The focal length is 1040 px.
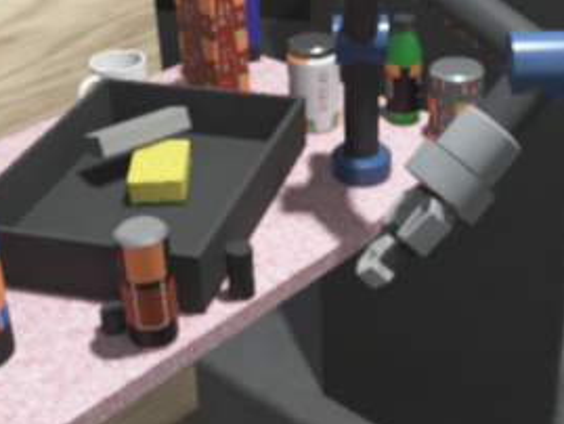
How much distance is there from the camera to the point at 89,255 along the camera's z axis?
1.143 m

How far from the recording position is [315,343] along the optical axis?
8.462ft

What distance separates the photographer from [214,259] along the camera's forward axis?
1.148 metres

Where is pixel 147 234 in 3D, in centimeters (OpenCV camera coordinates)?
(-13.1, 2.1, 103.2)

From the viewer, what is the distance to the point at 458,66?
140.2 cm

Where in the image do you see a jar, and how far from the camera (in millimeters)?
(315, 78), 1441 millimeters

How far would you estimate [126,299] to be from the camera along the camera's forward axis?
1.064 m

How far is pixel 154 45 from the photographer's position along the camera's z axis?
194.1 centimetres

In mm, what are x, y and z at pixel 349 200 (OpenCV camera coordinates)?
(86, -15, 1328)

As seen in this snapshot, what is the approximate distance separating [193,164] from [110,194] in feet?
0.408

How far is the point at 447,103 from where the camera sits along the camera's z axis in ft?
4.569

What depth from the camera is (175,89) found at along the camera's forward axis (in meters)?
1.469

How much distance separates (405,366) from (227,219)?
3.566 ft

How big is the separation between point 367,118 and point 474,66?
0.192m
